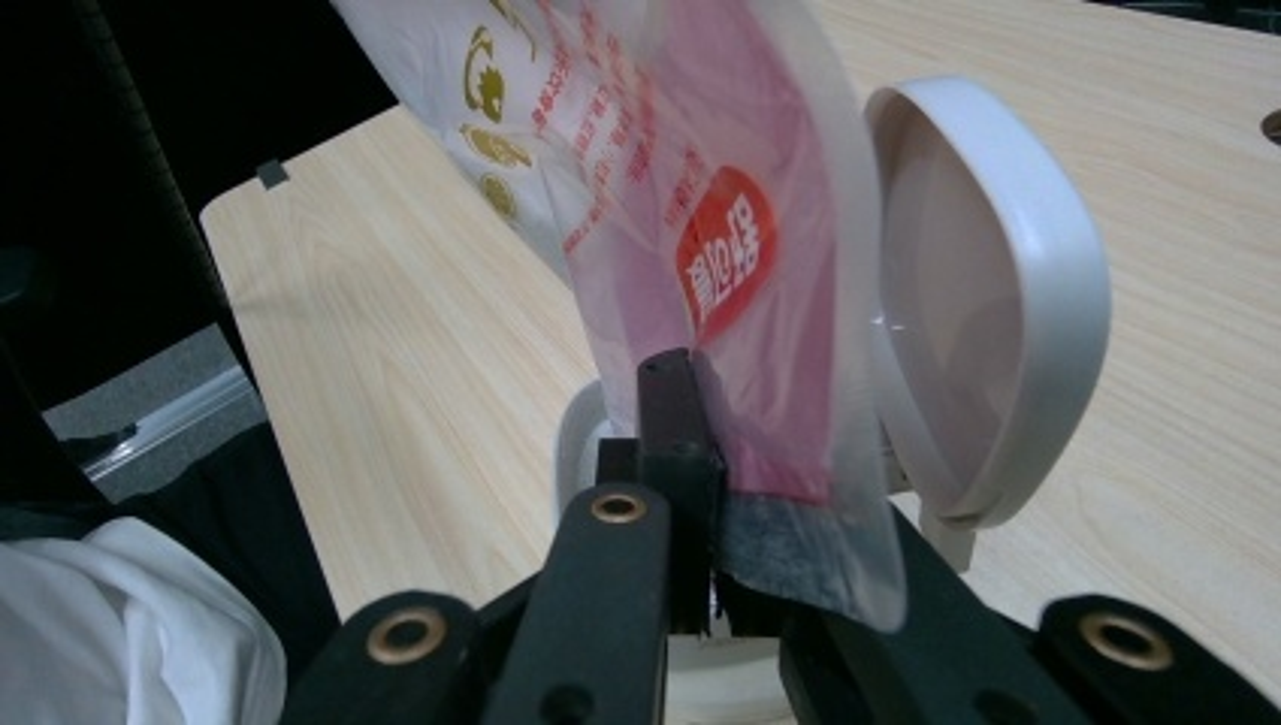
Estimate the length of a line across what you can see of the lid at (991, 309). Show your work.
True size ≈ 7.4 cm
Edge pixels: (984, 90), (998, 521)
Size in the image = √((998 - 984)² + (521 - 90)²) = 431 px
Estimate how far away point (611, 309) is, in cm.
13.6
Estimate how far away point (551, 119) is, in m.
0.136
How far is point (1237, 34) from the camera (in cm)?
39.7
